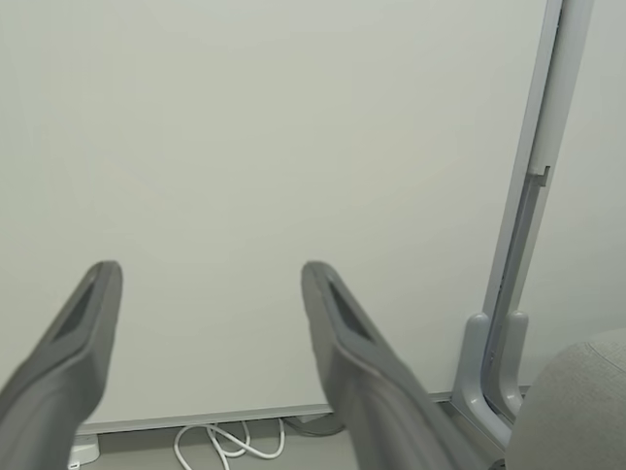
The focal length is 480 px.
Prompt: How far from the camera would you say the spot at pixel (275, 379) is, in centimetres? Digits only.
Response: 81.8

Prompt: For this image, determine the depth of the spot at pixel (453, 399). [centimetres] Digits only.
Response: 95.2

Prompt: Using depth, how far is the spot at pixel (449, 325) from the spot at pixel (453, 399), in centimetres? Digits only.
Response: 16.1

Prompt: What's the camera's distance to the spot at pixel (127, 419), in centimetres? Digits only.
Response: 75.1

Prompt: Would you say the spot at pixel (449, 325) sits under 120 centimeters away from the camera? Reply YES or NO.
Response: YES

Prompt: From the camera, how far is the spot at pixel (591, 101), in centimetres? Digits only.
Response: 83.4

